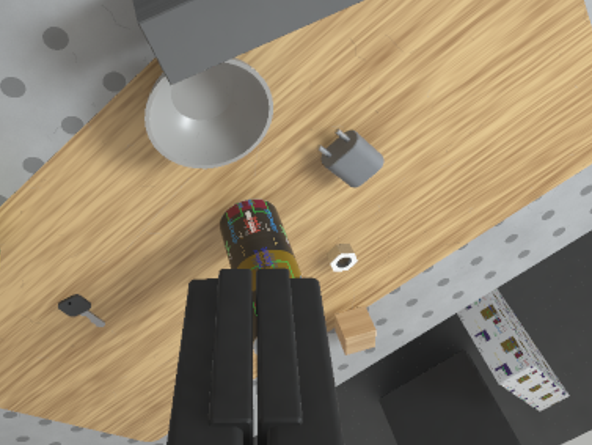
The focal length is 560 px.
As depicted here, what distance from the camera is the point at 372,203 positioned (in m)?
0.53

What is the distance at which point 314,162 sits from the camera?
0.47 metres

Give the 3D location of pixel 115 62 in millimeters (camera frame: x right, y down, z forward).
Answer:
(-117, -103, 358)

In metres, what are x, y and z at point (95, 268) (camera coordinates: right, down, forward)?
(-0.177, 0.040, 0.481)

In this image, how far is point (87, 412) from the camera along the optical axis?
0.65 metres

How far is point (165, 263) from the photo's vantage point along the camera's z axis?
0.50 meters

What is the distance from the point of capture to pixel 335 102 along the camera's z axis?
433 mm

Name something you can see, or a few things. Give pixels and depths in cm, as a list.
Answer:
- nut [341,257]: 54.9 cm
- plug [350,158]: 44.8 cm
- cube [355,330]: 62.5 cm
- key [79,307]: 50.6 cm
- bowl [209,115]: 40.2 cm

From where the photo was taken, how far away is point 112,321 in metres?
0.54

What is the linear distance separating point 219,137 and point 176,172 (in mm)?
52

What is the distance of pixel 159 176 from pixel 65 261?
119mm

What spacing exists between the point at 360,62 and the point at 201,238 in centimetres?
20.1

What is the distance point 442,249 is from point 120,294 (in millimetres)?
340

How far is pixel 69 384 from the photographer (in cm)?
59.4

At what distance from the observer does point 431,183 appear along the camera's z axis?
0.53m
